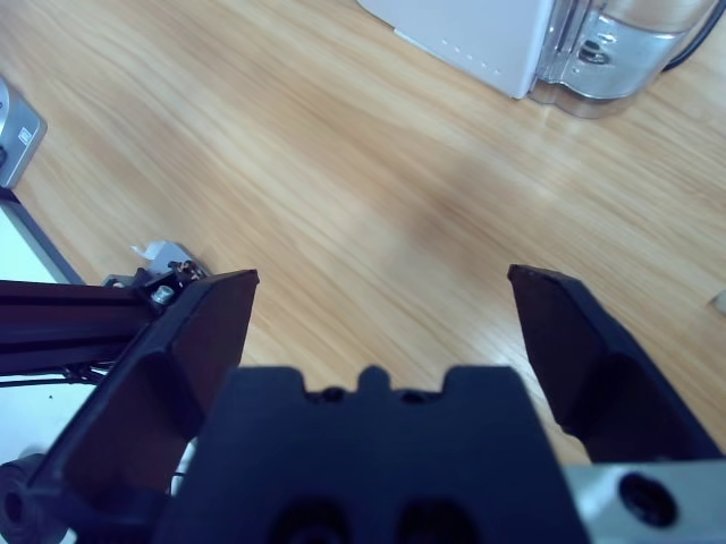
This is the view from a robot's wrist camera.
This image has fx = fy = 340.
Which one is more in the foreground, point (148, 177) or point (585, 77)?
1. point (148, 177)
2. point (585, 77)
2
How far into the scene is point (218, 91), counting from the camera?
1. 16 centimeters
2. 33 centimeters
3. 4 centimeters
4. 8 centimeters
2
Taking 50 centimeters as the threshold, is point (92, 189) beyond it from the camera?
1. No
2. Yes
1
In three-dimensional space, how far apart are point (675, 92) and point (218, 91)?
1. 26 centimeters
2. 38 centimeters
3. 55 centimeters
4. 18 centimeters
2
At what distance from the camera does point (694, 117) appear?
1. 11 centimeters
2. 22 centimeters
2
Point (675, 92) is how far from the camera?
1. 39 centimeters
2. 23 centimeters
2
